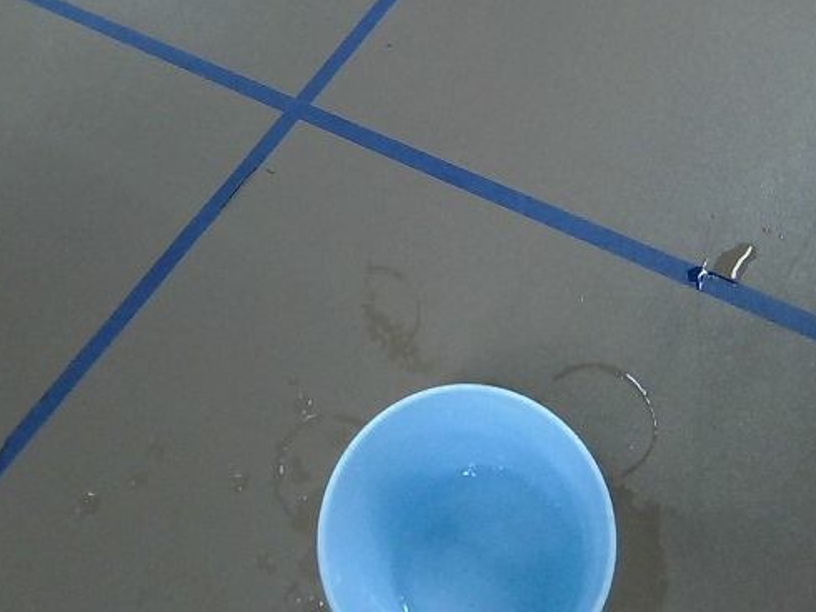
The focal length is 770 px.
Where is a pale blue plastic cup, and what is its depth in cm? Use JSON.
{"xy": [468, 504], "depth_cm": 26.4}
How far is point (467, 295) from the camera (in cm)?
32.3
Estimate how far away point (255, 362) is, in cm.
32.3
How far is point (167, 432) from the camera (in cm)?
31.4
